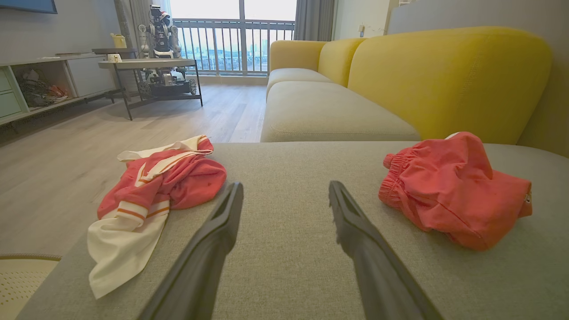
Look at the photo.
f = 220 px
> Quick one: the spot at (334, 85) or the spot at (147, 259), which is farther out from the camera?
The spot at (334, 85).
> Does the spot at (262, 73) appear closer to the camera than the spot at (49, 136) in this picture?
Nope.
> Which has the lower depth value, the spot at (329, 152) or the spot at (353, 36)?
The spot at (329, 152).
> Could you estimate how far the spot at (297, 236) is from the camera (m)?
0.27 m.
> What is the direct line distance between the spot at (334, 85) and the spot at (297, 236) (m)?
1.49 m.
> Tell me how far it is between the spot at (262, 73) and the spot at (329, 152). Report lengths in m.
3.86 m.
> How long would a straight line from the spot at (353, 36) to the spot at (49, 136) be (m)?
2.96 m.
